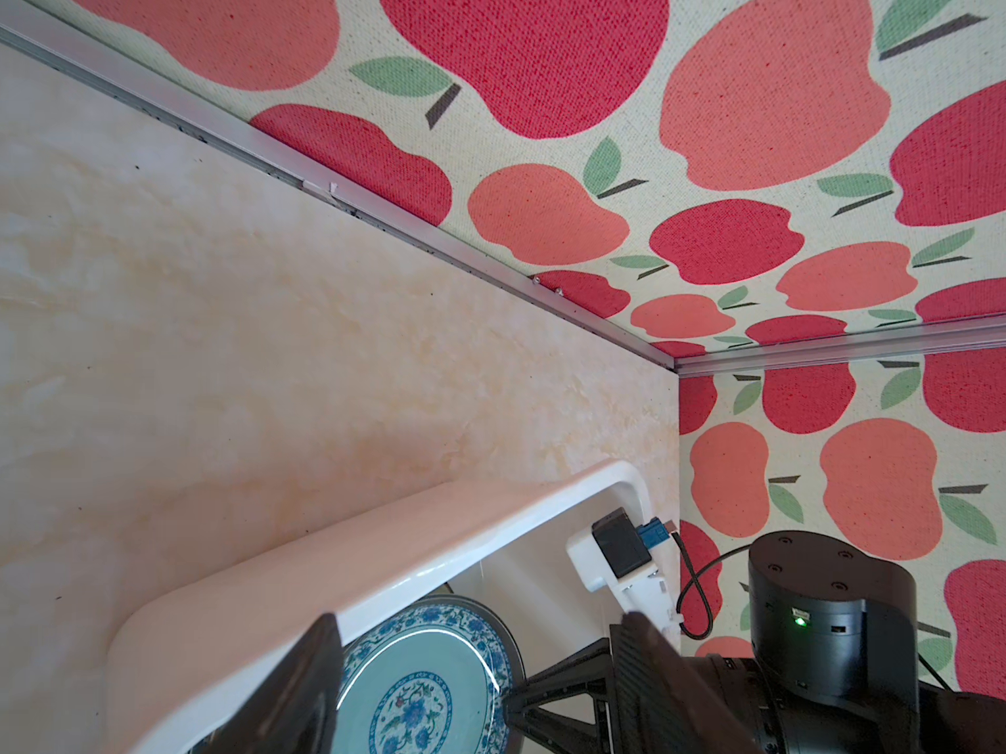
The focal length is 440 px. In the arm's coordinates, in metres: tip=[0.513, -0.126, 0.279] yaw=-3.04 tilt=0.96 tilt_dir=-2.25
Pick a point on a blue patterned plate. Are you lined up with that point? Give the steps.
Blue patterned plate: at (428, 669)
Going straight down, the gripper lands at: (192, 516)
Offset right in the picture ≈ 0.113 m
Offset up in the picture ≈ -0.089 m
Picture right, in the arm's axes = (cos(yaw), sin(yaw)) = (cos(-3.04), sin(-3.04)) = (-0.995, -0.101)
Picture up, in the arm's axes = (-sin(yaw), cos(yaw)) = (0.101, -0.995)
Move = offset right × picture right + offset up × picture up = 0.113 × (-0.995, -0.101) + (-0.089) × (0.101, -0.995) = (-0.121, 0.077) m
Target = tip + move = (0.513, -0.126) + (-0.121, 0.077) = (0.392, -0.049) m
Length of the move = √((-0.121)² + 0.077²) = 0.143 m
Lined up (within 0.02 m)? 0.143 ≥ 0.02, so no
